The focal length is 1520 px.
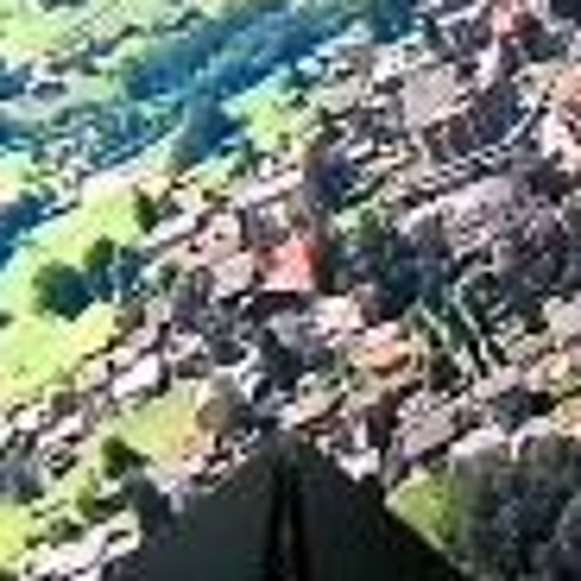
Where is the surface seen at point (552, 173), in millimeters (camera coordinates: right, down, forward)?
(61, -27, 353)

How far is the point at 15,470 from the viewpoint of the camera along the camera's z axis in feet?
1.024

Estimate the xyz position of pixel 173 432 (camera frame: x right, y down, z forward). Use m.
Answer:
(-0.025, 0.030, 0.323)

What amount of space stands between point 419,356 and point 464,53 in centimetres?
6.9

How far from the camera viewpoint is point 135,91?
316mm

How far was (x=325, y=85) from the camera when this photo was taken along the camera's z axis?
33.1cm

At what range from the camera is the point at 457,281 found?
1.135ft

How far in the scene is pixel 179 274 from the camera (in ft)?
1.055

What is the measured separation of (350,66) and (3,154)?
79 mm

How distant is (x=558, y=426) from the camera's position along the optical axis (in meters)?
0.358

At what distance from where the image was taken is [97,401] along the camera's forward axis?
0.317 meters

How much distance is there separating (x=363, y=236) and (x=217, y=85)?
0.047m

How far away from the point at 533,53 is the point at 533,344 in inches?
2.64

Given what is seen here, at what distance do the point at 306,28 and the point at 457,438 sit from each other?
0.099m

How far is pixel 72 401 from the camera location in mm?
315

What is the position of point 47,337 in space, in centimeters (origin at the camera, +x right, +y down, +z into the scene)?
(-5.0, 1.0, 31.3)

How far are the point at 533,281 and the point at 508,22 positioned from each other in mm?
60

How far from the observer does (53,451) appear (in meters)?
0.314
